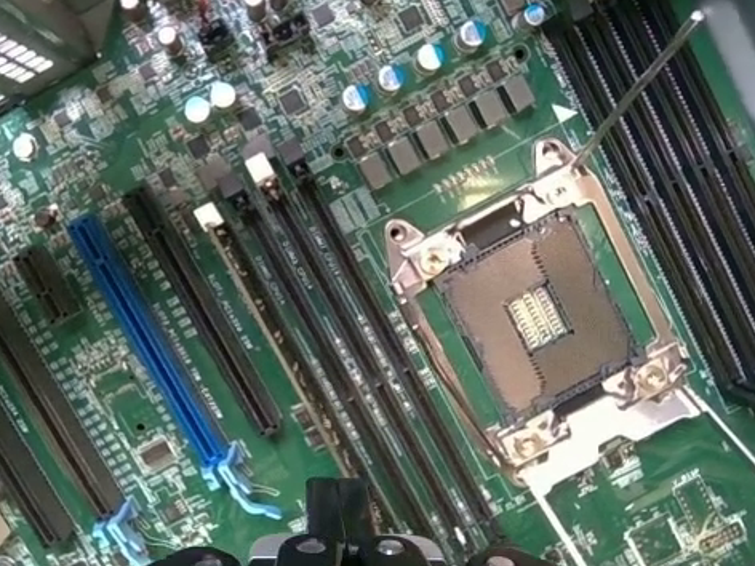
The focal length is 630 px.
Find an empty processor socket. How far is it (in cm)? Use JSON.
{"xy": [544, 320], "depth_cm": 21.2}
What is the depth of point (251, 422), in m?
0.206
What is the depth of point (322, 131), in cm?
20.6
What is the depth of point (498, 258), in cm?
20.8
